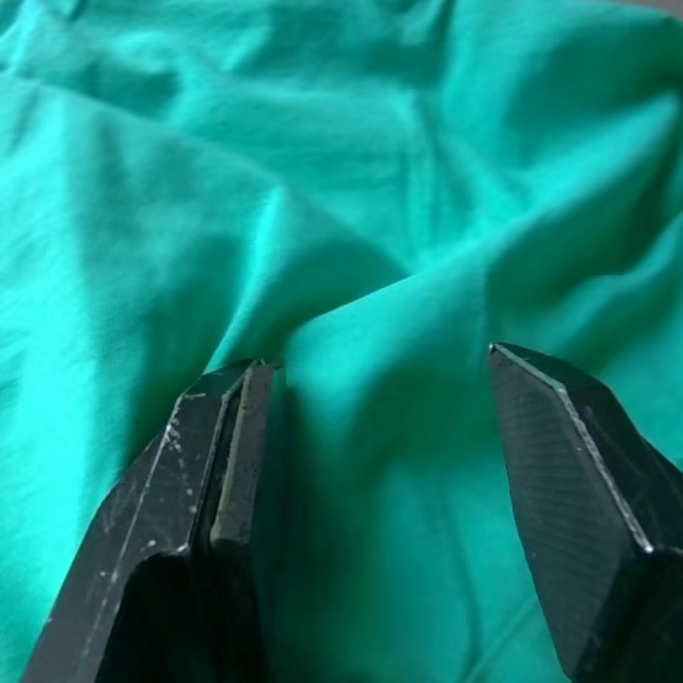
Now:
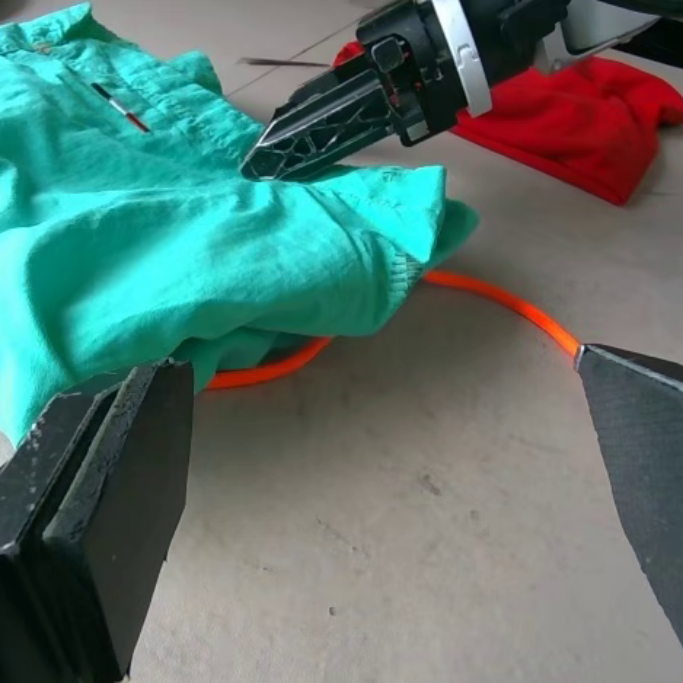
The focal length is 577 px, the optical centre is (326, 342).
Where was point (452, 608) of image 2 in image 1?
out of view
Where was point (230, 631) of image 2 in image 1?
out of view
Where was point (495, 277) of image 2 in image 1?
out of view
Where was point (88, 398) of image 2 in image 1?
on the gripper
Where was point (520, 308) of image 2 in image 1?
out of view
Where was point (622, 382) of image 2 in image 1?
on the gripper
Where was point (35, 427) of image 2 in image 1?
on the gripper
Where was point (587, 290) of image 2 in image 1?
out of view
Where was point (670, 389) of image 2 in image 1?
on the gripper
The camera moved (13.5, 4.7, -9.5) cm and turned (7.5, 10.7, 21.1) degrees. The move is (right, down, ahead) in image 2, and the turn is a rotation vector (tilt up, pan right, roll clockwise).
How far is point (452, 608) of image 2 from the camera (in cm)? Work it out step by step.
Same point in image 1: out of view, so can't triangulate
Estimated depth ≈ 16.6 cm
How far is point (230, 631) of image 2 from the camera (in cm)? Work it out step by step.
Same point in image 1: out of view, so can't triangulate
Estimated depth ≈ 15.5 cm
